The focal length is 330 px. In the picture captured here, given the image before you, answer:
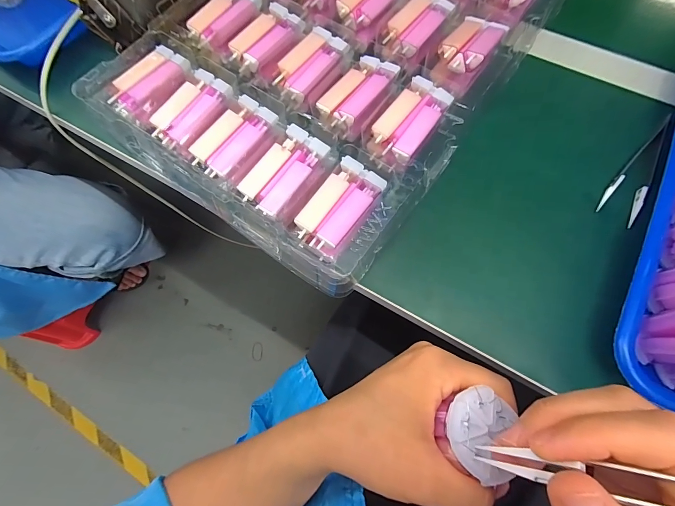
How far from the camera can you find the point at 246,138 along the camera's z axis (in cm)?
26.8

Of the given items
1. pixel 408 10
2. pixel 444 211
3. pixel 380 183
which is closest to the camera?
pixel 380 183

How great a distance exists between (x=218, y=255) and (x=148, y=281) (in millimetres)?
232

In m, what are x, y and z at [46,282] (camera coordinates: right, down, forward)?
(-0.551, 0.056, 0.622)

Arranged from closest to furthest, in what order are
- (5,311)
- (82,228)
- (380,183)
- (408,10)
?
(380,183) → (408,10) → (82,228) → (5,311)

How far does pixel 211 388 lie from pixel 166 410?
0.523 ft

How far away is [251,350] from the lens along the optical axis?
983 mm

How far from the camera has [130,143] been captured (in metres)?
0.29

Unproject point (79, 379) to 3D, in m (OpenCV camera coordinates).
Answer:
(-0.816, 0.400, 1.039)

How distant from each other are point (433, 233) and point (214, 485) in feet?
0.78

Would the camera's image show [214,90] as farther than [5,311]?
No

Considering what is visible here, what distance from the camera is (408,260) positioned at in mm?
269

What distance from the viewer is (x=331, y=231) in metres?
0.23

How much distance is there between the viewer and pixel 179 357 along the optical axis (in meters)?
1.01

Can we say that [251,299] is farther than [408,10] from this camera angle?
Yes

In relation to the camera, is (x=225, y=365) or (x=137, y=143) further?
(x=225, y=365)

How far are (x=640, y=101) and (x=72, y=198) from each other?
2.561 feet

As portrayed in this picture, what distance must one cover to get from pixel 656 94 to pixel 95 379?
1.41m

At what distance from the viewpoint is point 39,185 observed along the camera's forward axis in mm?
555

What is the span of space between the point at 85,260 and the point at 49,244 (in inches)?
2.09

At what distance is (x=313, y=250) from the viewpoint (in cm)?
25.0

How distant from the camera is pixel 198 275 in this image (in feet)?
3.44

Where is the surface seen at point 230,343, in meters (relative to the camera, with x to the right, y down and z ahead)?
(-0.324, 0.276, 0.998)
